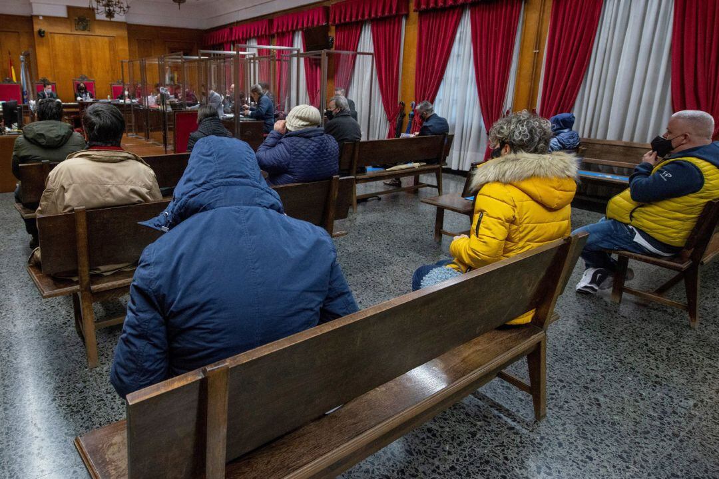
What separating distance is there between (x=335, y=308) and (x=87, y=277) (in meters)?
1.40

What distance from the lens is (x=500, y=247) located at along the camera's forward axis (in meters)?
1.83

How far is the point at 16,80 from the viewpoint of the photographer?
1273 cm

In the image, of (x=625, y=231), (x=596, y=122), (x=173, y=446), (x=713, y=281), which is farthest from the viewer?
(x=596, y=122)

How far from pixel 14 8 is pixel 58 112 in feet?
39.9

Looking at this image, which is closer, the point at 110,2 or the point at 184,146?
the point at 184,146

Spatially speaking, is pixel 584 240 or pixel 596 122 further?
pixel 596 122

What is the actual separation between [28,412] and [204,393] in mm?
1453

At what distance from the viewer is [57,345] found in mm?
2238

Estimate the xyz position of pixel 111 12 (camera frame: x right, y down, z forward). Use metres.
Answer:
(-4.87, -4.45, 9.27)

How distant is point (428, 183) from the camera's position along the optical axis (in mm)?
6109

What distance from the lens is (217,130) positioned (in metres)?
3.93

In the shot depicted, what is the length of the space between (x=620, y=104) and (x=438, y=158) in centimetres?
217

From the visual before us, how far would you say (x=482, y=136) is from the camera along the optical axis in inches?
280

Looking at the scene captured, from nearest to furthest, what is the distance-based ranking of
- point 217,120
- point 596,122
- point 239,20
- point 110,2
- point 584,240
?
point 584,240 < point 217,120 < point 596,122 < point 110,2 < point 239,20

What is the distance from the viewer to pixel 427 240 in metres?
4.02

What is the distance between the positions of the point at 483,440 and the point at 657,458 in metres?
0.61

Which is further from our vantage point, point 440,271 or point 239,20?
point 239,20

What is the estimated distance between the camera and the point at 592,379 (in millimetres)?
2162

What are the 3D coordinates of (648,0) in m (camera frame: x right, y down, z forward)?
(3.11, -2.58, 5.08)

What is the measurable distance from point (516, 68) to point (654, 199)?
4.45m

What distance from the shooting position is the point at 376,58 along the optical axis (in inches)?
340

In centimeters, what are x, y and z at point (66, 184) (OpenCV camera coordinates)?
(-126, -24, 203)
